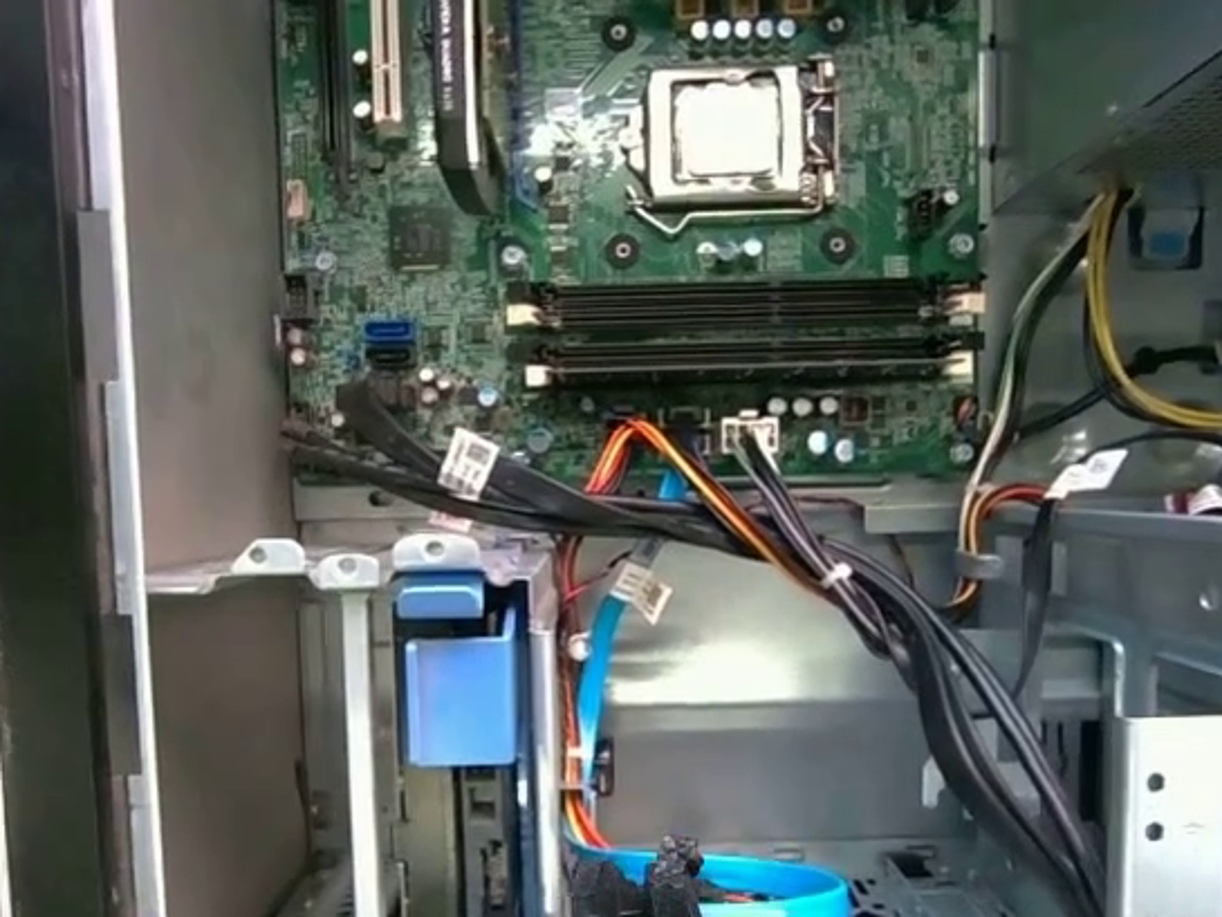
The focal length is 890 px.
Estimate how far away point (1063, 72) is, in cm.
26.8
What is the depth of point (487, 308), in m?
0.31
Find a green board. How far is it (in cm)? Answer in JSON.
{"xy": [904, 72], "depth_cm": 30.6}
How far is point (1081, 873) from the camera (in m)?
0.21
